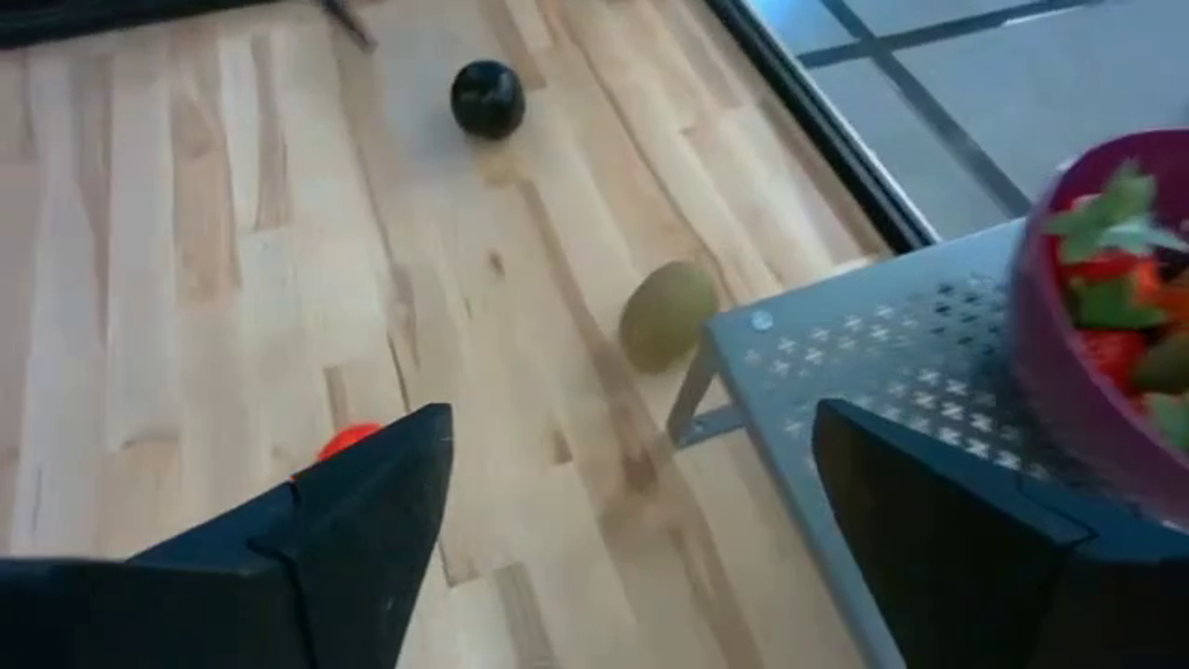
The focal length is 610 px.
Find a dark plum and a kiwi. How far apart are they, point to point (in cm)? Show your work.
Dark plum: at (487, 97), depth ≈ 45.5 cm
Kiwi: at (669, 314), depth ≈ 36.3 cm
Gap across the image ≈ 20.7 cm
Depth gap = 45.5 - 36.3 = 9.2 cm
Total distance = √(gap across the image² + depth gap²) = √(20.7² + 9.2²) = 22.7 cm
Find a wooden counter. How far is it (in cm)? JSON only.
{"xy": [184, 279], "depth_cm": 41.8}
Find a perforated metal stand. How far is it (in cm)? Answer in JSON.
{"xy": [892, 402], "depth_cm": 23.7}
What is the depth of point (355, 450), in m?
0.08
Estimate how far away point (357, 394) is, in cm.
37.9
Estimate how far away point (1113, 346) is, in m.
0.20
